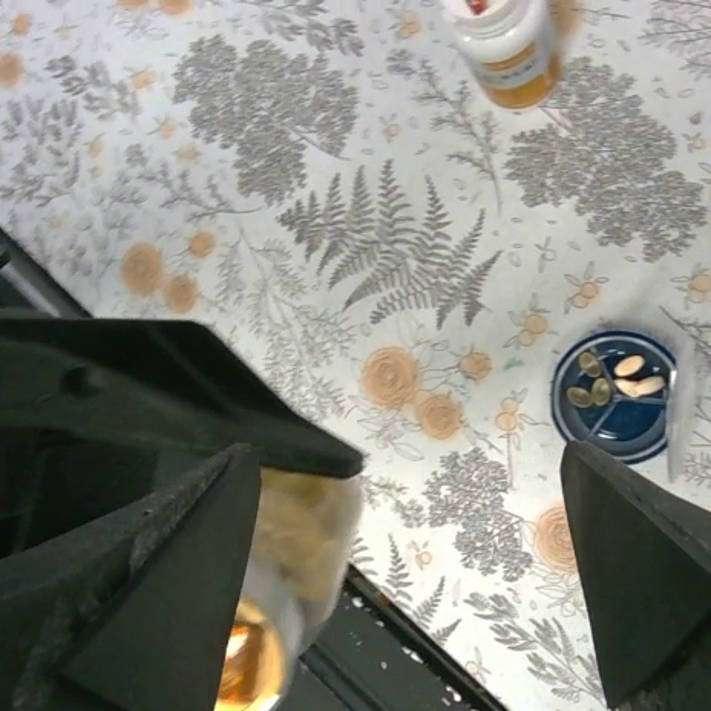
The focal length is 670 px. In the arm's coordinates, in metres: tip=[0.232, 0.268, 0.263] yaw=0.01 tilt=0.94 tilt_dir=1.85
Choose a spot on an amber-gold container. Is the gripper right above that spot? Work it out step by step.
Amber-gold container: pixel (308, 506)
Going straight down, the gripper lands at: (561, 412)
Gap right in the image ≈ -0.037 m
Gap up in the image ≈ -0.017 m
Image right, in the arm's axes = (cos(yaw), sin(yaw)) = (cos(0.01), sin(0.01)) = (1.000, 0.010)
Image up, in the arm's axes = (-sin(yaw), cos(yaw)) = (-0.010, 1.000)
Move = gap right × image right + gap up × image up = -0.037 × (1.000, 0.010) + (-0.017) × (-0.010, 1.000) = (-0.037, -0.017) m
New position = tip + move = (0.232, 0.268) + (-0.037, -0.017) = (0.195, 0.251) m
Length of the move = √((-0.037)² + (-0.017)²) = 0.041 m
Lined up (within 0.02 m)? 0.041 ≥ 0.02, so no
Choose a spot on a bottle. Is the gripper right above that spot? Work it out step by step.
Bottle: pixel (503, 29)
Going straight down, the gripper lands at: (561, 412)
Gap right in the image ≈ -0.014 m
Gap up in the image ≈ 0.184 m
Image right, in the arm's axes = (cos(yaw), sin(yaw)) = (cos(0.01), sin(0.01)) = (1.000, 0.010)
Image up, in the arm's axes = (-sin(yaw), cos(yaw)) = (-0.010, 1.000)
Move = gap right × image right + gap up × image up = -0.014 × (1.000, 0.010) + 0.184 × (-0.010, 1.000) = (-0.016, 0.184) m
New position = tip + move = (0.232, 0.268) + (-0.016, 0.184) = (0.216, 0.452) m
Length of the move = √((-0.016)² + 0.184²) = 0.185 m
Lined up (within 0.02 m)? 0.185 ≥ 0.02, so no
